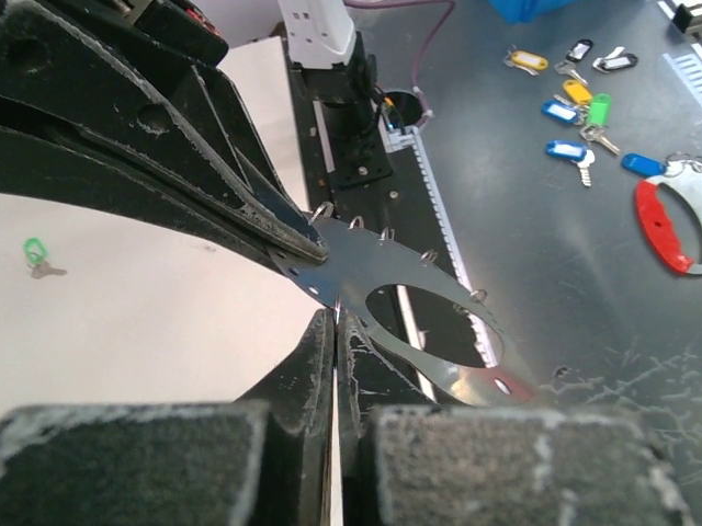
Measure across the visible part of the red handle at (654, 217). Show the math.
Physical size: about 11.1 cm
Edges: (638, 183), (681, 273)
Size in pixels = sqrt((681 - 638)^2 + (273 - 183)^2) = 100 px
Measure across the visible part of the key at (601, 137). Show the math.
Physical size: about 4.3 cm
Edges: (583, 128), (616, 145)
Size in pixels = sqrt((616 - 583)^2 + (145 - 128)^2) = 37 px
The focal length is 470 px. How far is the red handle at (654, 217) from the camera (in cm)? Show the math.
Depth = focal length * physical size / size in pixels = 470 * 11.1 / 100 = 52.2 cm
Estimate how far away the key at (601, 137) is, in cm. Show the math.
Depth = focal length * physical size / size in pixels = 470 * 4.3 / 37 = 54.6 cm
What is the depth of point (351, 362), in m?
0.10
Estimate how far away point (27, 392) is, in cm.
56.3
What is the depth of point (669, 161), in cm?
53.9
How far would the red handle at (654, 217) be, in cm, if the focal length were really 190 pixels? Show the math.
Depth = focal length * physical size / size in pixels = 190 * 11.1 / 100 = 21.1 cm
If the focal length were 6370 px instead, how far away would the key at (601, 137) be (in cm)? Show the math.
Depth = focal length * physical size / size in pixels = 6370 * 4.3 / 37 = 740.3 cm
